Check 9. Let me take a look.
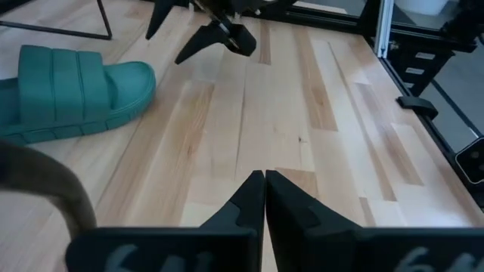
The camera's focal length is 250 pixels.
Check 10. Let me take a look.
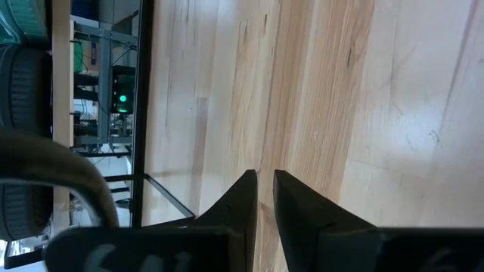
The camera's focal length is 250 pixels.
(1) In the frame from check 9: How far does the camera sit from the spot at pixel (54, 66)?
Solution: 249 mm.
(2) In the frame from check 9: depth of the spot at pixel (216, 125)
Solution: I'd say 310 mm.
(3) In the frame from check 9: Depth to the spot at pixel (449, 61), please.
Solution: 599 mm.
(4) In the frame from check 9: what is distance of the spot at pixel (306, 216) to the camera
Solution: Estimated at 65 mm.
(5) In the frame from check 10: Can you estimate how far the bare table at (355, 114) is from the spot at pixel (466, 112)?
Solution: Looks like 52 mm.
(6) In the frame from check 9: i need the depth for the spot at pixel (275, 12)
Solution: Its depth is about 579 mm.
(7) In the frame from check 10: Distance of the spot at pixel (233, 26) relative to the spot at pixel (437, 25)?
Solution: It's about 179 mm.
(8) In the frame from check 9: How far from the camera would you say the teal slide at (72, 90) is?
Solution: I'd say 242 mm.
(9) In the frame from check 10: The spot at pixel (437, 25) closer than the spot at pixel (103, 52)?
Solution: yep
